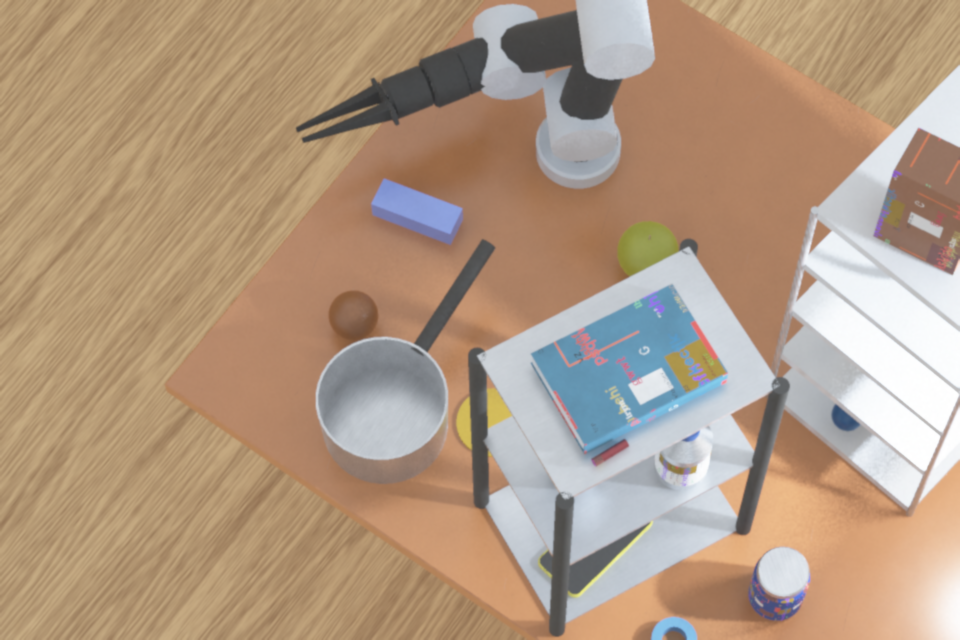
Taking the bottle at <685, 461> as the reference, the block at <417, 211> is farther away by 47 cm.
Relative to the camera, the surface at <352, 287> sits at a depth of 327 cm.
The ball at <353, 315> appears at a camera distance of 319 cm.
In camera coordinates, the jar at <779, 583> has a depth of 299 cm.
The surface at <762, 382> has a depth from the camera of 270 cm.
